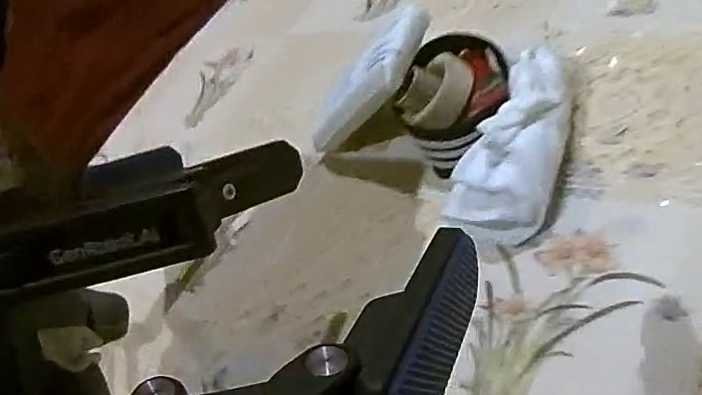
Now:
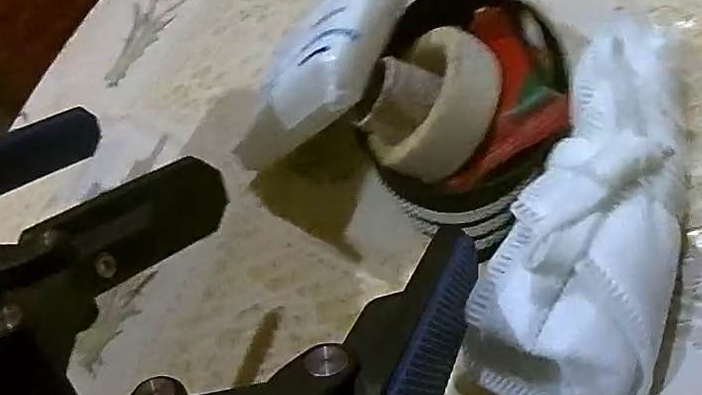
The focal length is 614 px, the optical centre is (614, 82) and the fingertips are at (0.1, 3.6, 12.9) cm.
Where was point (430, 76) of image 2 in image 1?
[436, 78]
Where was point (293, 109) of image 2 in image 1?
[363, 92]
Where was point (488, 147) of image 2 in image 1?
[467, 111]
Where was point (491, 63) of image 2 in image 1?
[468, 72]
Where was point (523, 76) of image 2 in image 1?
[485, 77]
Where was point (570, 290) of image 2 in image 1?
[504, 161]
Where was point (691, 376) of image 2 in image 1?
[573, 212]
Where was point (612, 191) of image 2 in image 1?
[527, 116]
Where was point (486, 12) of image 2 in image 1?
[465, 46]
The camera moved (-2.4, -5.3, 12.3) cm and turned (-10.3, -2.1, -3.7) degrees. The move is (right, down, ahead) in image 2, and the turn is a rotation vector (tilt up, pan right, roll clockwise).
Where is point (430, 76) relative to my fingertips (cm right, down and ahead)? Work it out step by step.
Same point in image 1: (436, 78)
Lens distortion: small
With the camera's turn undone = (436, 78) rotated by (10.3, 2.1, 3.7) degrees = (461, -44)
Shift in y = -44 − 76 = -120 px
Pixels from centre = -44 − 82 = -126 px
Depth = (focal length × move down − pixels from centre × move ahead) / shift = (614 × (-5.3) − (-126) × 12.3) / (-120) = (-3254.2 − (-1549.8)) / (-120) = -1704.4 / (-120) = 14.2 cm
Right of the camera = (x − centre x) × depth / focal length = (430 − 614) × 14.2 / 614 = -4.3 cm
Down from the camera = (y − centre y) × depth / focal length = (76 − 82) × 14.2 / 614 = -0.1 cm
Offset = (right, down, depth) − fingertips = (-4.3, -0.1, 14.2) − (0.1, 3.6, 12.9) = (-4.4, -3.7, 1.3) cm
Between the fingers? no
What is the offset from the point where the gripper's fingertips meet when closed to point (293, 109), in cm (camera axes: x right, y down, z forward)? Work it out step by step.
Same point in image 1: (363, 92)
Lens distortion: significant, but it mostly cancels in the depth
With the camera's turn undone = (363, 92) rotated by (10.3, 2.1, 3.7) degrees = (389, -34)
Shift in y = -34 − 109 = -143 px
Pixels from centre = -34 − 82 = -116 px
Depth = (focal length × move down − pixels from centre × move ahead) / shift = (614 × (-5.3) − (-116) × 12.3) / (-143) = (-3254.2 − (-1426.8)) / (-143) = -1827.4 / (-143) = 12.8 cm
Right of the camera ≈ -7.5 cm
Down from the camera ≈ 0.6 cm
Offset = (right, down, depth) − fingertips = (-7.5, 0.6, 12.8) − (0.1, 3.6, 12.9) = (-7.6, -3.0, -0.1) cm
Between the fingers? no
